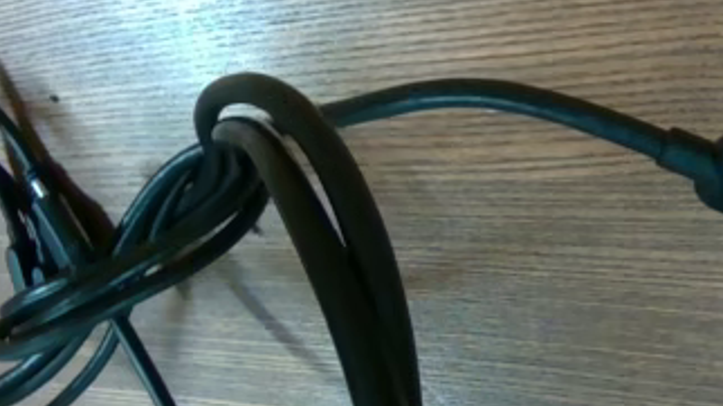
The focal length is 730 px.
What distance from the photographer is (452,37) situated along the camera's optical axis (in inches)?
8.27

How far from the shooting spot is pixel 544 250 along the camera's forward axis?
0.212 meters

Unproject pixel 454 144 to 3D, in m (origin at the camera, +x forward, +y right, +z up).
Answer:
(0.217, 0.028, 0.017)

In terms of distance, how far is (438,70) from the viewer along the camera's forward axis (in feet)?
0.702

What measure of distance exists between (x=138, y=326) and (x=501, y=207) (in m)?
0.153

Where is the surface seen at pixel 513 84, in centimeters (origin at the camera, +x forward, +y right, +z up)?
(20.6, 4.3, 3.4)

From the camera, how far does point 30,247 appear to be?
285 mm

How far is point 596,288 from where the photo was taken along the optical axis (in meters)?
0.208

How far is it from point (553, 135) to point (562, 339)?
62mm

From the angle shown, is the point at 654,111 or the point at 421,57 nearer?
the point at 654,111

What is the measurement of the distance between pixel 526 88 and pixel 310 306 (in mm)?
104

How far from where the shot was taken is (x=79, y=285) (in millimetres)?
215

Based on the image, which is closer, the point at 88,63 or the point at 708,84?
the point at 708,84

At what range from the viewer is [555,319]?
215mm

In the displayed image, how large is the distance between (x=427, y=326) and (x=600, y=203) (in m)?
0.068

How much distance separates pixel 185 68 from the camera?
0.250 metres

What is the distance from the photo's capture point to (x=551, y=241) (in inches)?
8.30

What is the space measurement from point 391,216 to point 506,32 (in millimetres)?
66

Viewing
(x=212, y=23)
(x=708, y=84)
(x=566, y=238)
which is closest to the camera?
(x=708, y=84)

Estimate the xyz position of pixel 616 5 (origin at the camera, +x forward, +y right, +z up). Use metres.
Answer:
(0.190, 0.068, 0.052)

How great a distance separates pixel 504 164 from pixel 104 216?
15.5cm

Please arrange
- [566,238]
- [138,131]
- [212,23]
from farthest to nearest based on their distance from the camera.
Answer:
[138,131]
[212,23]
[566,238]
